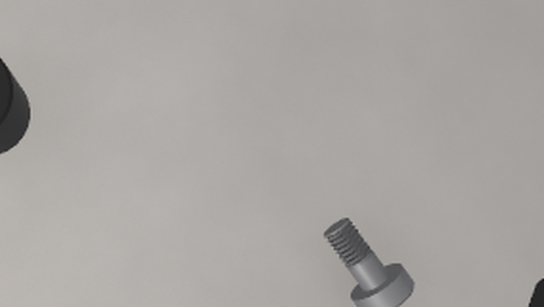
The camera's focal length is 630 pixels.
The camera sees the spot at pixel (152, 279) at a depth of 237 mm.
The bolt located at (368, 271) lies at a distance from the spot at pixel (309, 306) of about 28 mm.
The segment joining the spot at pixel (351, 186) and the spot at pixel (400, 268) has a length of 37 mm.
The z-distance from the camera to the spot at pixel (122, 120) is 240 mm.
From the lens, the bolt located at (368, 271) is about 242 mm away.
